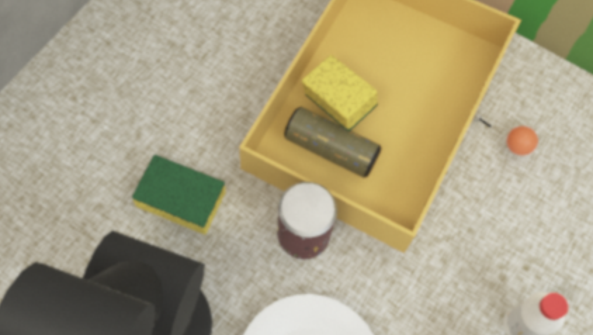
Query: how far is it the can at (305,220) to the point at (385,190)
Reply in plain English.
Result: Around 18.2 cm, point to point.
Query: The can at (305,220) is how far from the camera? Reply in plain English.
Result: Approximately 93.2 cm.
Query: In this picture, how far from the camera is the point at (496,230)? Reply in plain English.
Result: Somewhere near 105.6 cm.
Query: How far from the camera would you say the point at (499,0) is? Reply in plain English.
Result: About 141.2 cm.
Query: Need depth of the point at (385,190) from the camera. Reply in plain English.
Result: It's 106.8 cm away.
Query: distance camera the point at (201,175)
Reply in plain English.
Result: I'd estimate 102.8 cm.
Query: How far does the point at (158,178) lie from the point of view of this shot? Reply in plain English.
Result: I'd estimate 102.3 cm.
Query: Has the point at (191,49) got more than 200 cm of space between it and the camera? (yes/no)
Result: No
